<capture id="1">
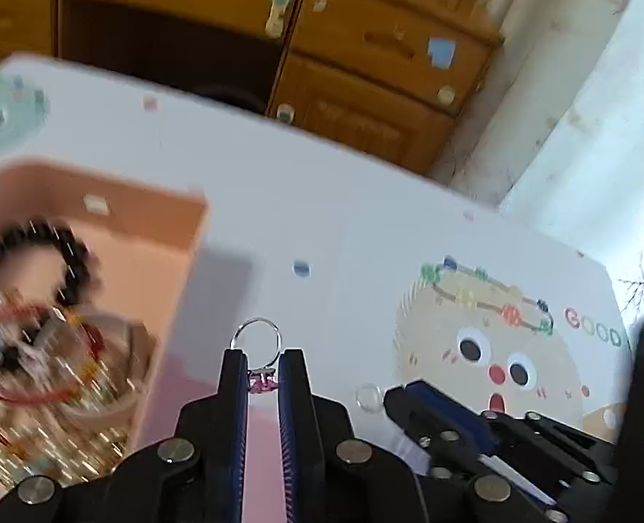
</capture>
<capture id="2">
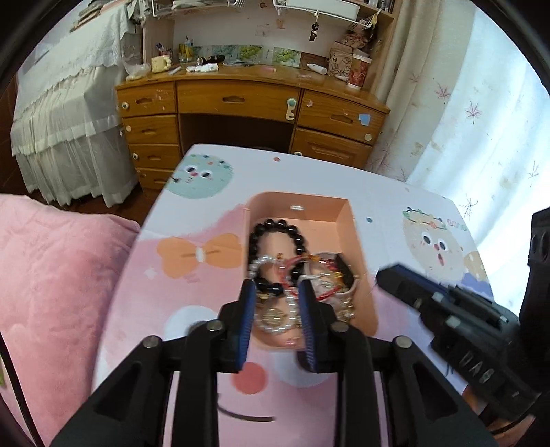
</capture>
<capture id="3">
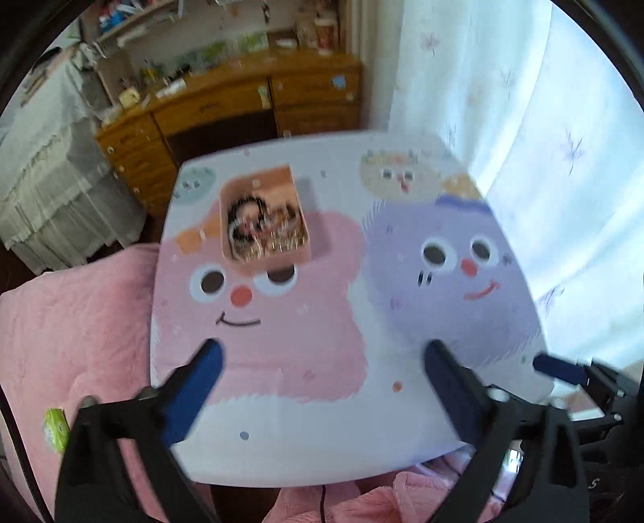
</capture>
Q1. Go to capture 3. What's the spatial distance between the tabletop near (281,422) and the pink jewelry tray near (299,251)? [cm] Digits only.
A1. 23.6

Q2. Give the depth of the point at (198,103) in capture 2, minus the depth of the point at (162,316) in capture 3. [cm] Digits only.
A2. 34.3

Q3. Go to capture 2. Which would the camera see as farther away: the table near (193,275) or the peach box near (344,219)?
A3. peach box

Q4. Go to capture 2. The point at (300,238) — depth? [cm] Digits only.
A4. 26.2

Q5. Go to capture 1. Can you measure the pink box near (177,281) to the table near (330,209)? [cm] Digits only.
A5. 13.3

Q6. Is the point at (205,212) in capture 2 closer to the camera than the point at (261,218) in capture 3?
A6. Yes

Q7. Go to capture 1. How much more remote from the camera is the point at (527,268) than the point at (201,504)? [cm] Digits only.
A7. 30.6

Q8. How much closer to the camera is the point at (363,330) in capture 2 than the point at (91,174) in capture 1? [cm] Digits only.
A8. 3.3

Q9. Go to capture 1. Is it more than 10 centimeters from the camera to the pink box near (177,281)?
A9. Yes

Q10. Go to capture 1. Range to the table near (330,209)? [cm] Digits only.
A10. 33.4

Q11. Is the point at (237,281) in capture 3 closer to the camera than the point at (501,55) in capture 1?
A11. Yes

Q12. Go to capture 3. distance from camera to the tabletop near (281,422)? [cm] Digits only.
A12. 28.0

